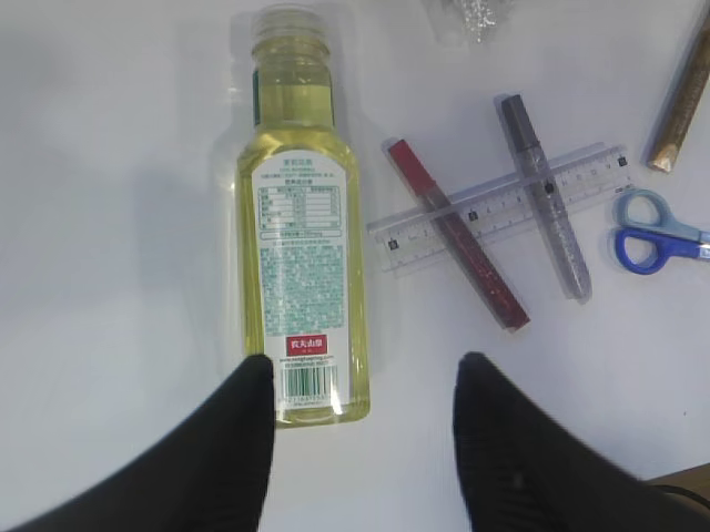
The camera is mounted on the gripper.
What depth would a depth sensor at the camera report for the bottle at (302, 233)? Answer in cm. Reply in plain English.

From the viewpoint of this photo, the bottle at (302, 233) is 25.1 cm away.

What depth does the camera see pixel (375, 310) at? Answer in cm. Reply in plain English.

The depth at pixel (375, 310) is 31.6 cm.

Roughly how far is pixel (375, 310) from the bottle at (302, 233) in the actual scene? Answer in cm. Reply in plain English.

Measured in 3D, the distance from pixel (375, 310) to the bottle at (302, 233) is 8.7 cm.

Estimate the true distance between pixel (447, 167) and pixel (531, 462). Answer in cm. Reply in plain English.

A string stretched from pixel (447, 167) to pixel (531, 462) would measure 26.5 cm.

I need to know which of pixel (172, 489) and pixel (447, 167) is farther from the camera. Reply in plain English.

In terms of distance to the camera, between pixel (172, 489) and pixel (447, 167) the larger belongs to pixel (447, 167).

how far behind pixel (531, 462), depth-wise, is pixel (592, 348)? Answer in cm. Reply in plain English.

Pixel (592, 348) is more remote from the camera than pixel (531, 462) by 25.8 cm.

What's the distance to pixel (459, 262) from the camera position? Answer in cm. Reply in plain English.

From where the picture was taken, pixel (459, 262) is about 32.3 cm away.

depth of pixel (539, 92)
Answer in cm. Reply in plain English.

Pixel (539, 92) sits 34.1 cm from the camera.

